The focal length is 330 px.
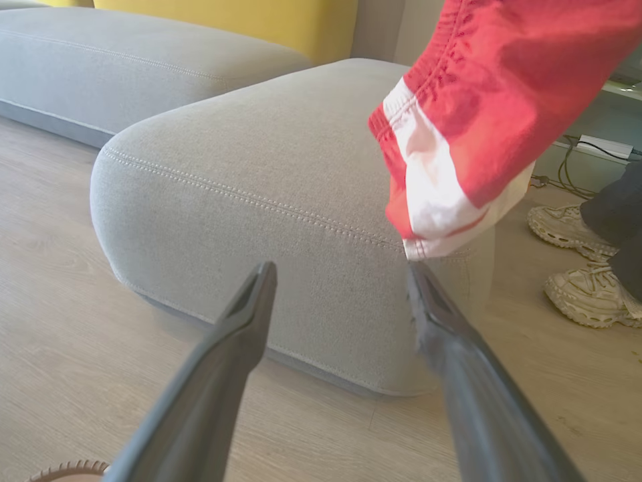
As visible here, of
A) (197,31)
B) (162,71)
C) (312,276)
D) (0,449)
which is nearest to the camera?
(312,276)

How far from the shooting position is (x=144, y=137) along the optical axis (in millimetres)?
450

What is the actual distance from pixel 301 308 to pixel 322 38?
1.087m

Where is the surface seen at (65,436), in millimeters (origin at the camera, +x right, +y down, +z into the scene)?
(-360, 276, 482)

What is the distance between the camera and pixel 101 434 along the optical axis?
1.606ft

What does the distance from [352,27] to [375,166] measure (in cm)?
109.7

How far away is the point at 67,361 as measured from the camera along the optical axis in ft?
1.867

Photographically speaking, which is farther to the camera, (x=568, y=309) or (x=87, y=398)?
(x=568, y=309)

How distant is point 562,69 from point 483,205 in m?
0.064

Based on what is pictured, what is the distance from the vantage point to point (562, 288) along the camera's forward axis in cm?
74.6

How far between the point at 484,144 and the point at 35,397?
69.2 cm

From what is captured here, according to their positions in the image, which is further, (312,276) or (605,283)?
(605,283)

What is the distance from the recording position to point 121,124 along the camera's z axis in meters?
0.946

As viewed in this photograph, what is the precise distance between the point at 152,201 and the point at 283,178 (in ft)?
0.563

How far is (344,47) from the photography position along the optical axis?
125.3 centimetres

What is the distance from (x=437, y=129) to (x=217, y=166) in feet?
1.033

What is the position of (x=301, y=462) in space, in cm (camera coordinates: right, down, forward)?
(-2.8, 31.9, 47.9)

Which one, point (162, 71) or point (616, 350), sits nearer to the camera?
point (616, 350)

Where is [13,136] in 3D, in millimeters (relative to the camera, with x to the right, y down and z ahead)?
(-1038, -351, 1139)

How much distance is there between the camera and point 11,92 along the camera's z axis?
1062 mm

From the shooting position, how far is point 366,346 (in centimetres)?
40.6

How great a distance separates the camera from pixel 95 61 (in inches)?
34.67

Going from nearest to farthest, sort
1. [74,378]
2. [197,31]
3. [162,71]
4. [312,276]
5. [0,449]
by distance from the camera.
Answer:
[312,276]
[0,449]
[74,378]
[162,71]
[197,31]
